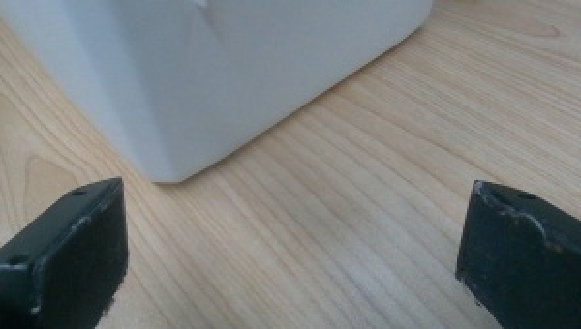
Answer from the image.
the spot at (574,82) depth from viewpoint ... 0.188 m.
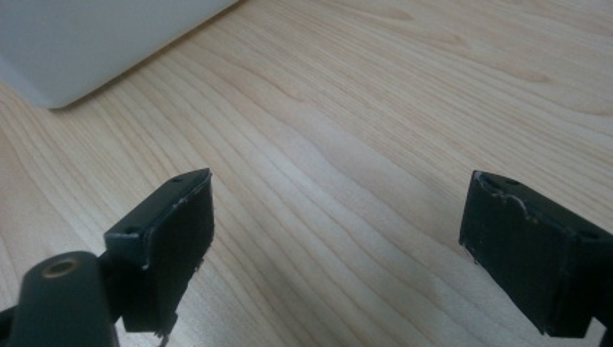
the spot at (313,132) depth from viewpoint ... 0.153 m.
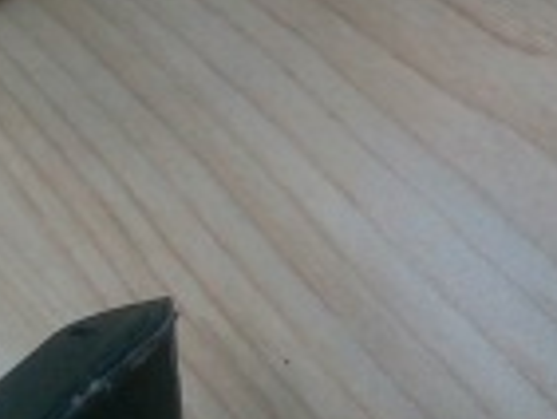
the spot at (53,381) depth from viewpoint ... 0.077 m.
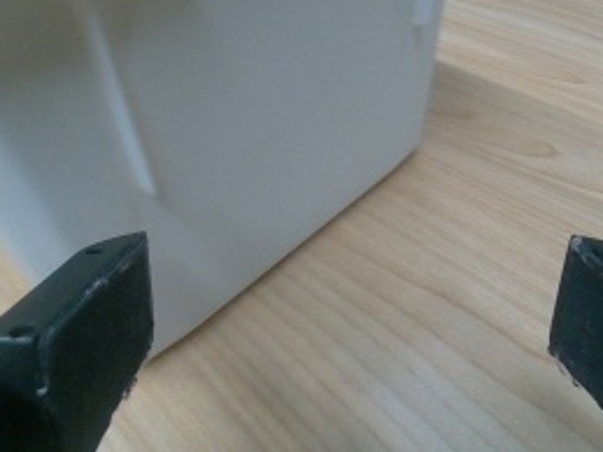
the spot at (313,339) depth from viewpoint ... 0.163 m.
